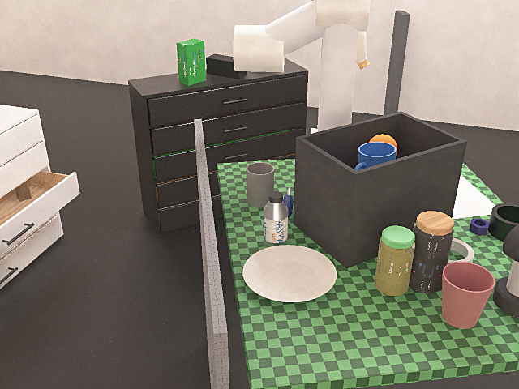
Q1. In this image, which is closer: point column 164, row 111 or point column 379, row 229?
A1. point column 379, row 229

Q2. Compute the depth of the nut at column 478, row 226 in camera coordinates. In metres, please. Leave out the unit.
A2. 1.27

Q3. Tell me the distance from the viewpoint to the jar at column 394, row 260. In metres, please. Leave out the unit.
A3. 1.05

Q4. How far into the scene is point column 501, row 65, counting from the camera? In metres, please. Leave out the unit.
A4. 3.38

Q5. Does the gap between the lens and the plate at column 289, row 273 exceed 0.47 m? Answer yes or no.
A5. Yes

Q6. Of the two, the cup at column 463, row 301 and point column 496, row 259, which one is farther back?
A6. point column 496, row 259

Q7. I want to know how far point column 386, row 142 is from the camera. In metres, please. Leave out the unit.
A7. 1.24

